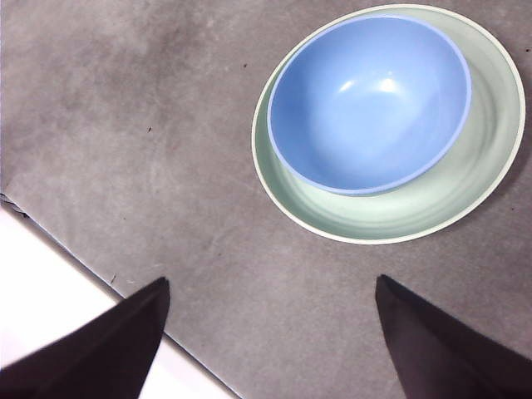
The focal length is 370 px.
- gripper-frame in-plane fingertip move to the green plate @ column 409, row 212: Right by 0.100 m / down by 0.038 m.
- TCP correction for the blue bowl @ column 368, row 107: Right by 0.082 m / up by 0.028 m.
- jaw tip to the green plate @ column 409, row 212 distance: 0.184 m.
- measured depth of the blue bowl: 0.321 m.
